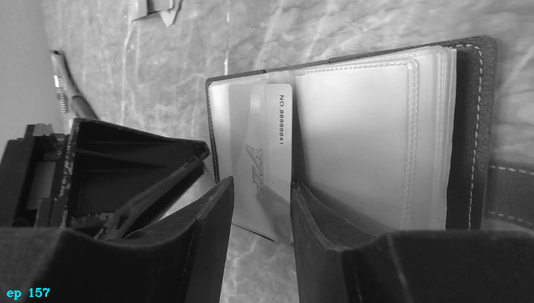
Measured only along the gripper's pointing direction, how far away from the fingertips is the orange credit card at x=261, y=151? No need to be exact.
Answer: The orange credit card at x=261, y=151 lies ahead of the gripper tips, along the gripper axis, by 7 mm.
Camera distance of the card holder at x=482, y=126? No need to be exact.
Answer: The card holder at x=482, y=126 sits 90 mm from the camera.
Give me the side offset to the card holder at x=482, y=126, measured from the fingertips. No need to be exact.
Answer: The lateral offset of the card holder at x=482, y=126 from the gripper fingertips is 76 mm right.
